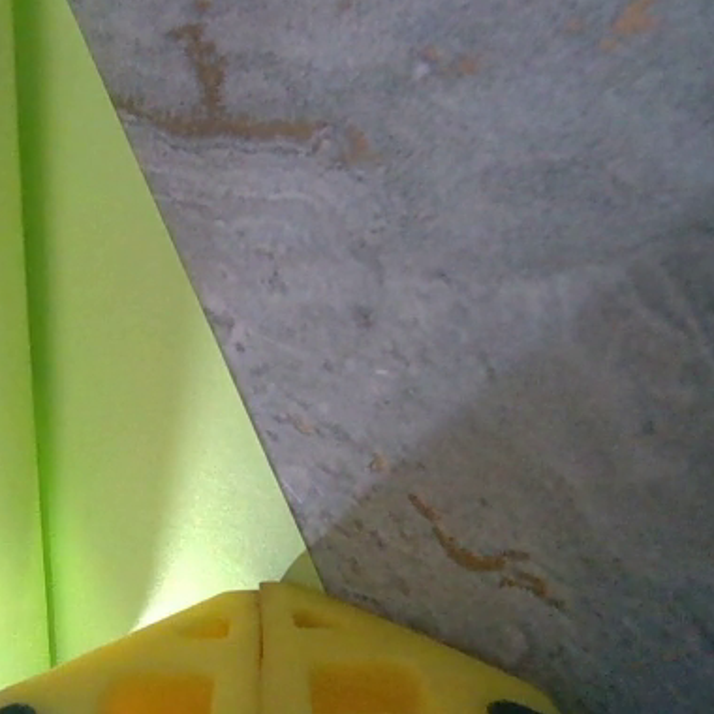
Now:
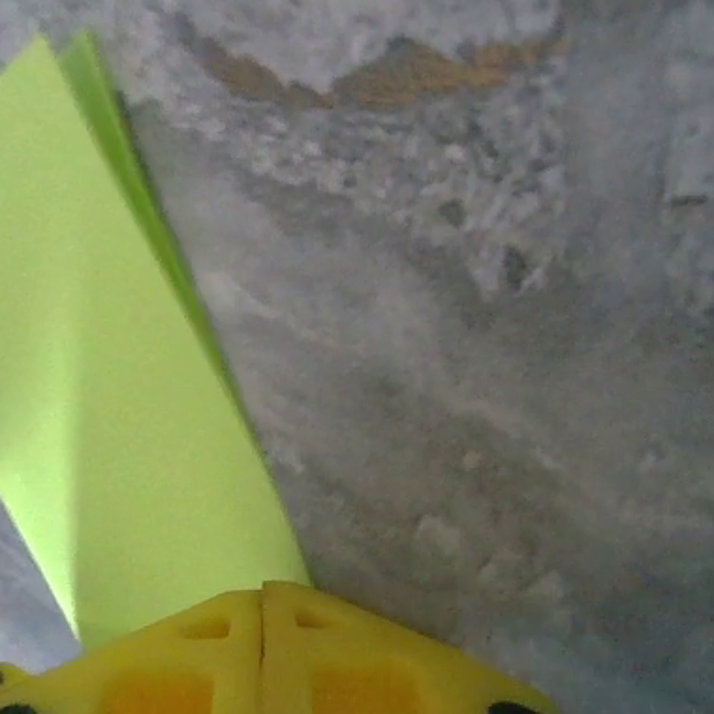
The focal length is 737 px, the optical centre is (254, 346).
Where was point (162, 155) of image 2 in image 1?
moved
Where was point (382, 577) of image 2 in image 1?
moved
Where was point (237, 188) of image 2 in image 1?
moved
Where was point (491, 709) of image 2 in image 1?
on the gripper
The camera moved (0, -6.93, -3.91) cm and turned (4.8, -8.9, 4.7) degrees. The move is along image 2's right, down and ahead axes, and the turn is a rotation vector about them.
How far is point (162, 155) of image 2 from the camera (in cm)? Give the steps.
Match in image 1: it moved, so can't triangulate
Depth by eye ≈ 8.5 cm
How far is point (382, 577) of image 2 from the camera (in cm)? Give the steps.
Match in image 1: it moved, so can't triangulate
Depth by eye ≈ 8.5 cm
